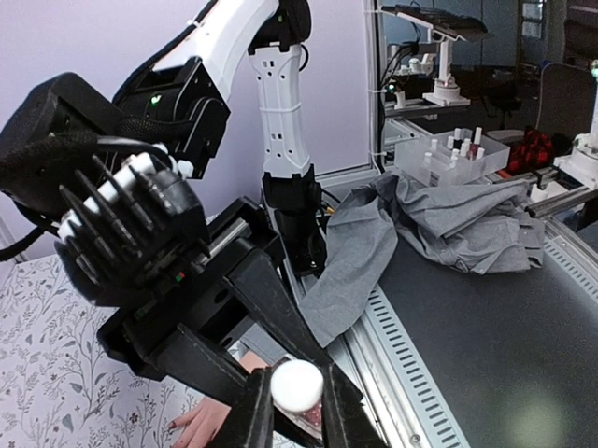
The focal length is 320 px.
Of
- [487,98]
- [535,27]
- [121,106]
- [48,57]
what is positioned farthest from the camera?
[535,27]

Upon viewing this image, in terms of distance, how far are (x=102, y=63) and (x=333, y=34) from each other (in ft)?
1.586

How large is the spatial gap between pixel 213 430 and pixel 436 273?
39.2 centimetres

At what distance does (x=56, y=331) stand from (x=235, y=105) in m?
0.570

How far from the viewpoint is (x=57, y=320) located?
46.3cm

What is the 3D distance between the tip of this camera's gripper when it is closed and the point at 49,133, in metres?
0.145

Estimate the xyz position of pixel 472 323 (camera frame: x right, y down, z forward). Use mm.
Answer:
(248, 146, 385)

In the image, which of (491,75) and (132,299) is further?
(491,75)

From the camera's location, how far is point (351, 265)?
0.457m

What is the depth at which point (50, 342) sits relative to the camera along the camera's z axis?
0.421 m

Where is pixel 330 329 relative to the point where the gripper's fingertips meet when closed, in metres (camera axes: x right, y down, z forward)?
(0.041, 0.082, 0.279)

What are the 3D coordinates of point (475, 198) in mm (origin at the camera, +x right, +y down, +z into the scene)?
(311, -37, 494)

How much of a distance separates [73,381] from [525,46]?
534.2 cm

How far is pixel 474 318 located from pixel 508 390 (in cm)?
12.0

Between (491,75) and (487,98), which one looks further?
(491,75)

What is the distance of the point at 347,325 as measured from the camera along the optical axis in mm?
380

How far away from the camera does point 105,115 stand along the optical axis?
0.150m

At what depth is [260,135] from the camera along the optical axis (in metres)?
0.676

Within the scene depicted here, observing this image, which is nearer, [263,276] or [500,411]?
[263,276]

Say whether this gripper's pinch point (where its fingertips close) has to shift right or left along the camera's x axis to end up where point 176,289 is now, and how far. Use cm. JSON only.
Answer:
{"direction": "left", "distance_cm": 5.2}

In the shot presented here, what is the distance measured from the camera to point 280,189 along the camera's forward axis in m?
0.483

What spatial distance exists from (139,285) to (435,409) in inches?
14.21

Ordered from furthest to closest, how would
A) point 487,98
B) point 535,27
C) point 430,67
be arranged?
1. point 535,27
2. point 487,98
3. point 430,67

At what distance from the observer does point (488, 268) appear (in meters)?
0.406

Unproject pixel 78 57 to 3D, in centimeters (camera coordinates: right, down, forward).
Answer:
(-44.1, -33.0, 48.6)

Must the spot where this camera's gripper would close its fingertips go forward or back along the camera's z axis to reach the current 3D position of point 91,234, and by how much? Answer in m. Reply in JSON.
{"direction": "back", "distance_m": 0.037}

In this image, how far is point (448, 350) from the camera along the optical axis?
1.179ft
